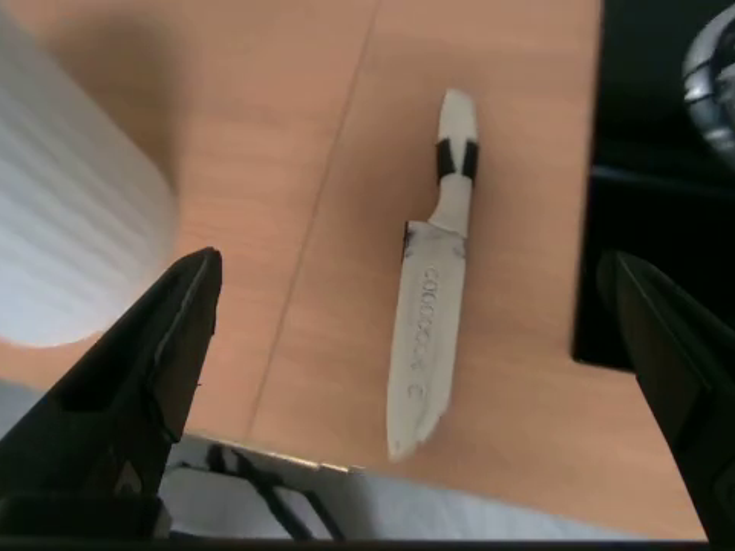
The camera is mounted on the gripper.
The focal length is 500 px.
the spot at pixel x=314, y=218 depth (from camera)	38.6 centimeters
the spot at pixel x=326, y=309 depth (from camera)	35.7 centimeters
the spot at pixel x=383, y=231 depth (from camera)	37.7 centimeters
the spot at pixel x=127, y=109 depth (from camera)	43.9 centimeters
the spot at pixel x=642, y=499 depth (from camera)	30.0 centimeters
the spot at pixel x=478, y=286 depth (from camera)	35.5 centimeters
